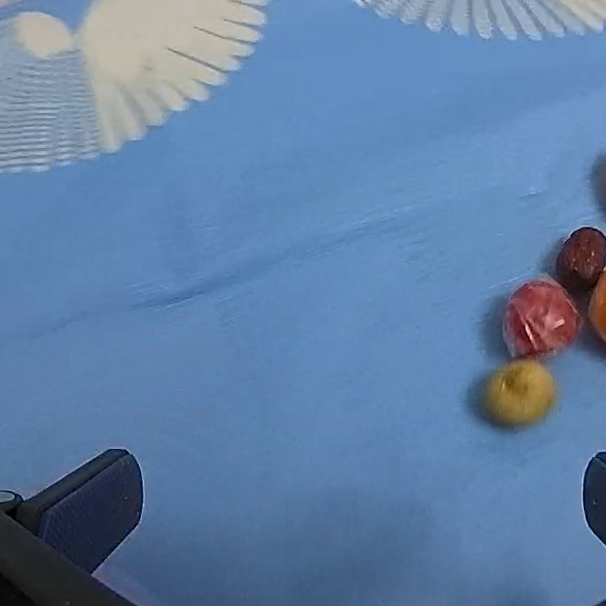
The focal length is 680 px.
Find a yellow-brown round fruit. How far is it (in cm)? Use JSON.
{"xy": [522, 389], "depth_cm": 24.8}
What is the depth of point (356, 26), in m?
0.40
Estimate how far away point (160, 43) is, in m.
0.39
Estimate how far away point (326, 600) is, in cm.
22.5
